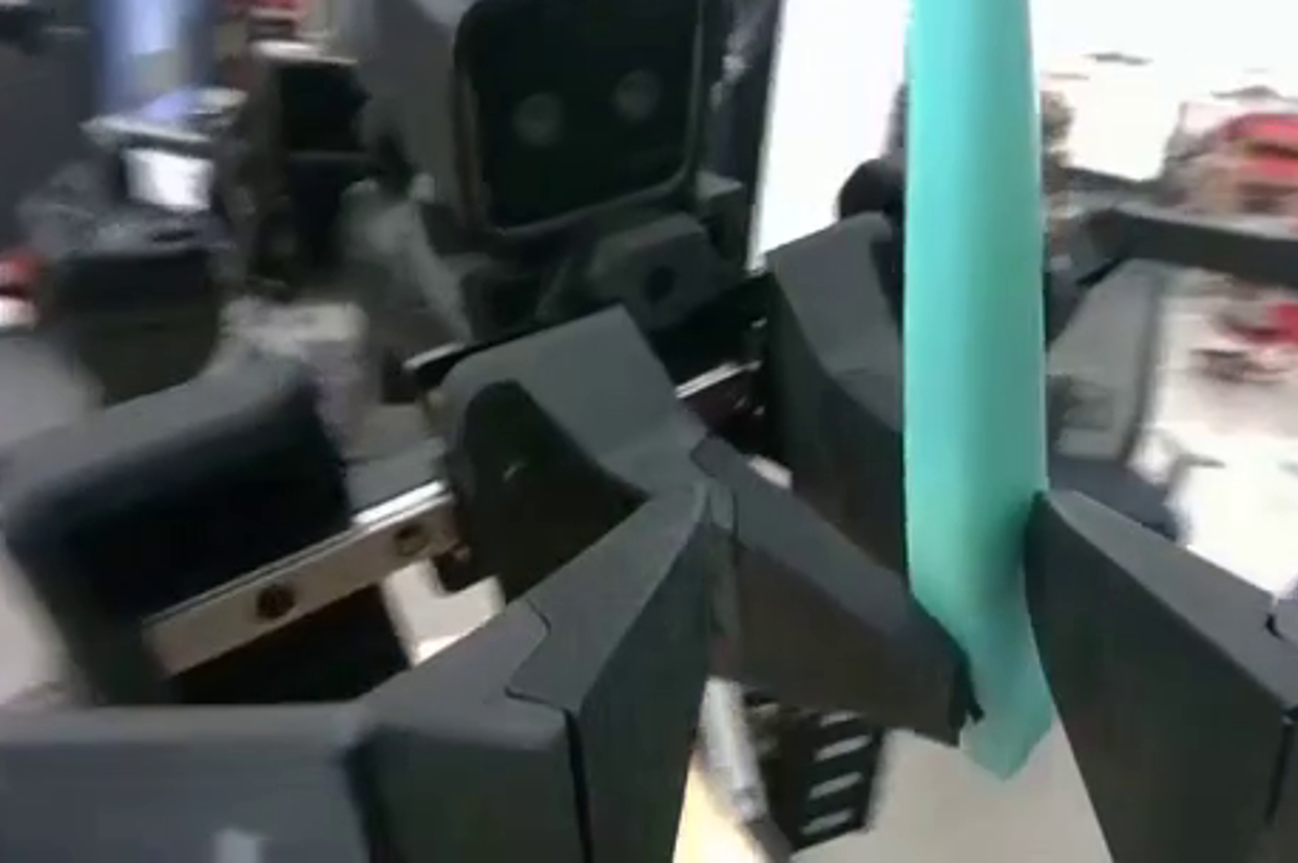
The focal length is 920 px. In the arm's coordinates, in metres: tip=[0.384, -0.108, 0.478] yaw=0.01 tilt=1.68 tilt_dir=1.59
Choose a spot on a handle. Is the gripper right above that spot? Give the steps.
Handle: at (972, 268)
Spot straight below the gripper: (862, 586)
Error right in the image: about 0.005 m
Error up in the image: about -0.009 m, after correcting for the viewing angle (in raw pixels, the point is above the landing spot)
Image right, in the arm's axes = (cos(yaw), sin(yaw)) = (cos(0.01), sin(0.01)) = (1.000, 0.010)
Image up, in the arm's axes = (-sin(yaw), cos(yaw)) = (-0.010, 1.000)
Move = error right * image right + error up * image up = 0.005 * (1.000, 0.010) + (-0.009) * (-0.010, 1.000) = (0.005, -0.009) m
Goal = tip + move = (0.384, -0.108) + (0.005, -0.009) = (0.389, -0.117) m
Distance to move = sqrt(0.005^2 + (-0.009)^2) = 0.010 m
Lined up (within 0.02 m)? 0.010 < 0.02, so yes
